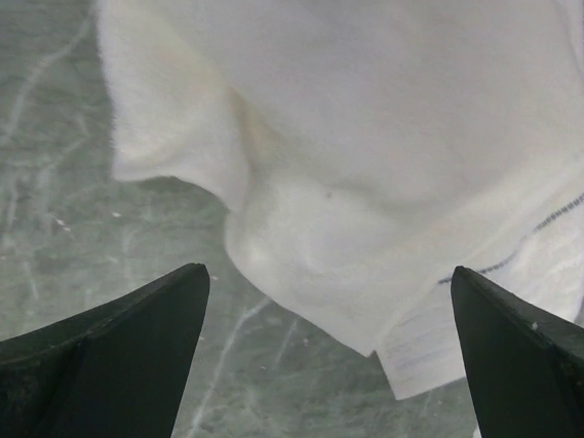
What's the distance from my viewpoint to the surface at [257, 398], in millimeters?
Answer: Approximately 269 millimeters.
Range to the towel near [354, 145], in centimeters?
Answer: Approximately 23.4 centimeters.
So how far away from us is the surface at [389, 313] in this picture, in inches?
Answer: Approximately 10.3 inches.
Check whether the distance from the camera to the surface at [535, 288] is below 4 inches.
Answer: No.
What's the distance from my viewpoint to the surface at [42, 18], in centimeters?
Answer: Approximately 21.2 centimeters.
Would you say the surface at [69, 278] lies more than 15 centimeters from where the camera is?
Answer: Yes.
